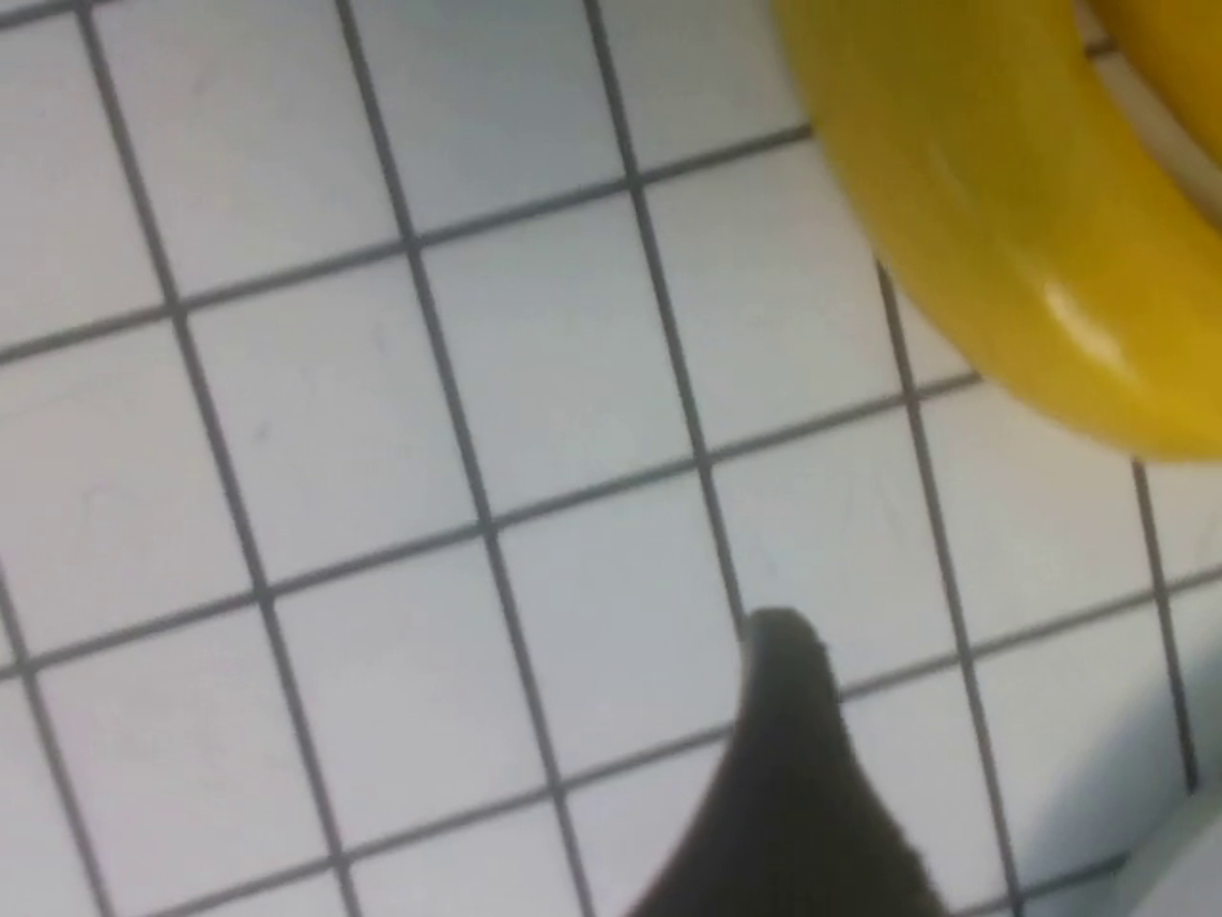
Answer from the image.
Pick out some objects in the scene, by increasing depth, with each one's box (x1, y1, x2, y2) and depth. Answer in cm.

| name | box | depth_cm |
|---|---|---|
| yellow banana | [775, 0, 1222, 458] | 16.8 |
| yellow banana | [1092, 0, 1222, 162] | 17.7 |
| white round object | [1106, 791, 1222, 917] | 22.9 |

